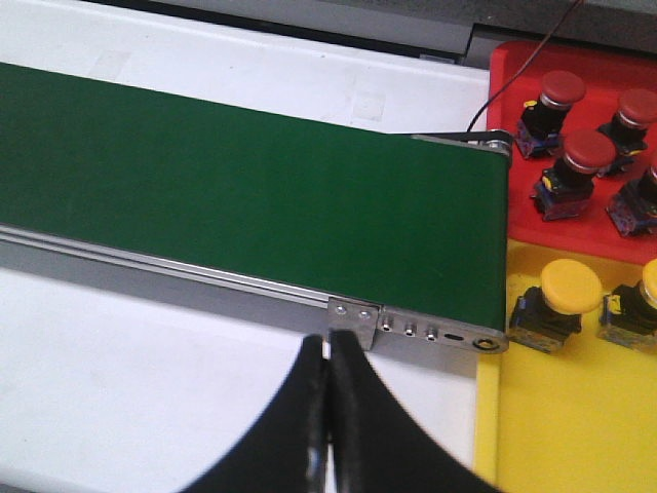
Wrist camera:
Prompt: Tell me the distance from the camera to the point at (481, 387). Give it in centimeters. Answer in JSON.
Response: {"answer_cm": 33.9}

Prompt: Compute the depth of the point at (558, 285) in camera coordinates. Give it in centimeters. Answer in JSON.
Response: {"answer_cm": 31.8}

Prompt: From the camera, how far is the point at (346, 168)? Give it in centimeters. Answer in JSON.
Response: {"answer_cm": 37.8}

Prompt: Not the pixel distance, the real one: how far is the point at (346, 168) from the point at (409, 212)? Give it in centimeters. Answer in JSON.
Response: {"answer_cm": 5.8}

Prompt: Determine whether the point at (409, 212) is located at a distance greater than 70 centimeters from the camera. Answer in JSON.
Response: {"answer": false}

